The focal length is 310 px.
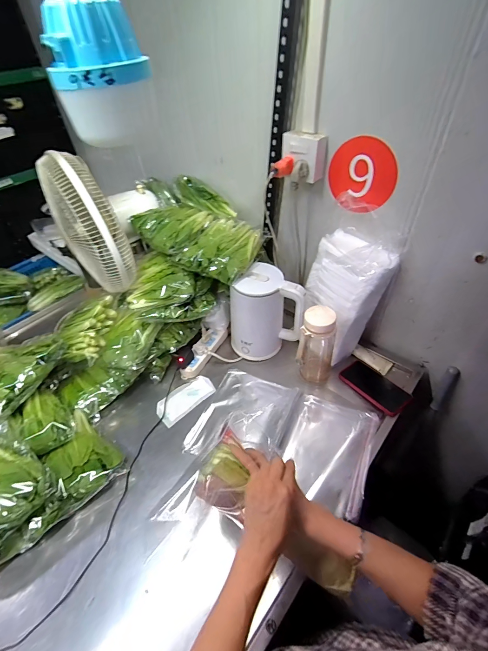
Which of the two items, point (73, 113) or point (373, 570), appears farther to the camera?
point (373, 570)

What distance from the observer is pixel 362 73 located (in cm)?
56.7

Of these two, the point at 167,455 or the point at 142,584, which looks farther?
the point at 167,455

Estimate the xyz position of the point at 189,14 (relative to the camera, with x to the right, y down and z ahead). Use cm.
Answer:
(-11.3, -65.0, 64.8)

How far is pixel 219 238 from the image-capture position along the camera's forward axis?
0.739 m

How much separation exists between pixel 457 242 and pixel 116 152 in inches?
44.51

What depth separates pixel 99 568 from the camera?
0.547 m

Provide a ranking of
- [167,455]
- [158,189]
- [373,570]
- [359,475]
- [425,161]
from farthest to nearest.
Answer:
[158,189]
[167,455]
[359,475]
[425,161]
[373,570]

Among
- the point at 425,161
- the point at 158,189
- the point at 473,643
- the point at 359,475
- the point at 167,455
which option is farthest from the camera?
the point at 158,189

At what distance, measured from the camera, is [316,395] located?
80.6 cm

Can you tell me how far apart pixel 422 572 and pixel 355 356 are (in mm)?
496

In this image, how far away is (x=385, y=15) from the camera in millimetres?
492

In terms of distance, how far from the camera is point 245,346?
81.5 centimetres

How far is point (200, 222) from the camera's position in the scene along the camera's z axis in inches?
29.93

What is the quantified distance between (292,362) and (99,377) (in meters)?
0.495

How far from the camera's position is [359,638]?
386mm

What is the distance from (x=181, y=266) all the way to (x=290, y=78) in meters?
0.439

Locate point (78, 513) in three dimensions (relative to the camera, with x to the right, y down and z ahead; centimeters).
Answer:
(-33.1, 37.6, 62.1)

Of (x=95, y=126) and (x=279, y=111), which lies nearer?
(x=95, y=126)

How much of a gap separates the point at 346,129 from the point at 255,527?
0.736 metres

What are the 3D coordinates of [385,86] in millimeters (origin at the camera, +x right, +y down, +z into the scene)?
(243, -409, 532)

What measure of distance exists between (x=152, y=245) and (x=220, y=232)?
0.172 meters

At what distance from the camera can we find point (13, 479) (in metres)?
0.555
